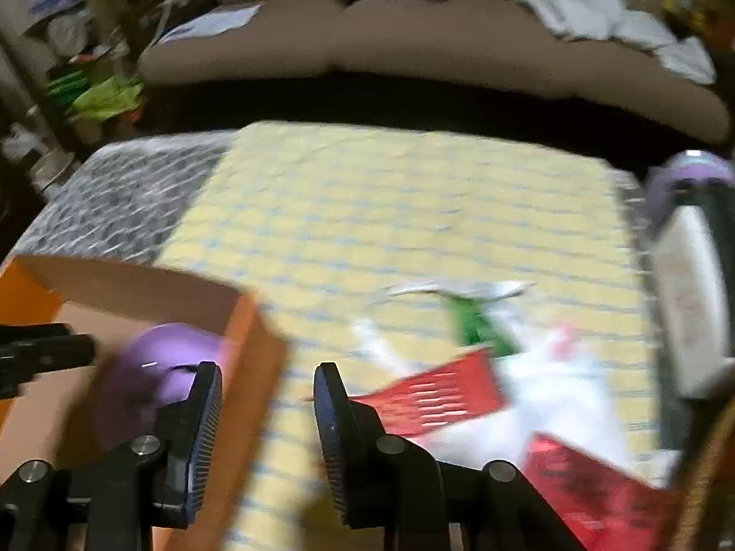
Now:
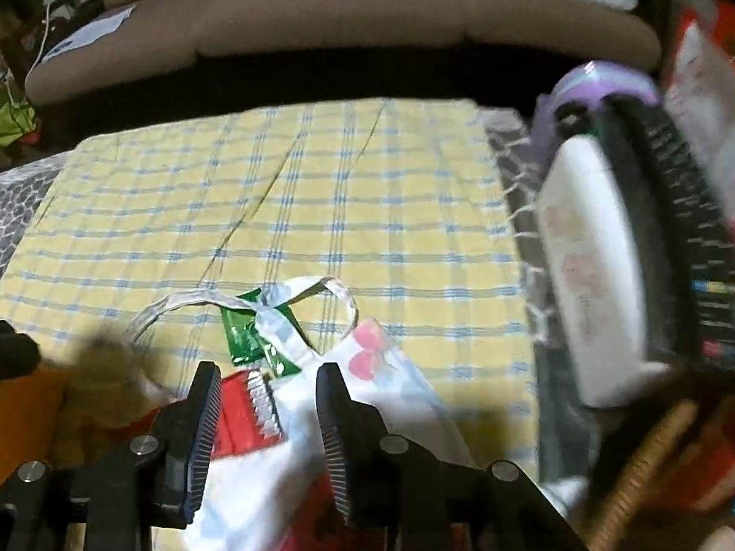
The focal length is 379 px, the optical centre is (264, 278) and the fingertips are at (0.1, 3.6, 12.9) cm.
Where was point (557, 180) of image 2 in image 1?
[670, 235]
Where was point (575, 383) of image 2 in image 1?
[675, 379]
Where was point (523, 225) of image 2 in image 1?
[644, 265]
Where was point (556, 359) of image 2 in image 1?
[663, 362]
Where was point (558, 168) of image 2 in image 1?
[672, 227]
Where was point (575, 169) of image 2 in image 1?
[685, 230]
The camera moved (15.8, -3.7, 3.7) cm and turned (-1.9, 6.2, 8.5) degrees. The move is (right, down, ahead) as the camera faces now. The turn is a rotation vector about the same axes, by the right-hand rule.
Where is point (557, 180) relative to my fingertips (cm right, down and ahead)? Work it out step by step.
In image 1: (670, 235)
Lens distortion: too large to triangulate
Depth ≈ 19.7 cm
Right of the camera ≈ 20.2 cm
Down from the camera ≈ -6.8 cm
From the fingertips = (right, down, depth) − fingertips = (20.2, -6.8, 19.7) − (0.1, 3.6, 12.9) = (20.1, -10.4, 6.8) cm
Between the fingers? no
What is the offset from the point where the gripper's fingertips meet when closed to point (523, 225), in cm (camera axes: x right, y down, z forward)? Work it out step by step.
In image 1: (644, 265)
Lens distortion: too large to triangulate
Depth ≈ 25.5 cm
Right of the camera ≈ 21.1 cm
Down from the camera ≈ -4.4 cm
From the fingertips = (right, down, depth) − fingertips = (21.1, -4.4, 25.5) − (0.1, 3.6, 12.9) = (21.0, -8.0, 12.6) cm
Between the fingers? no
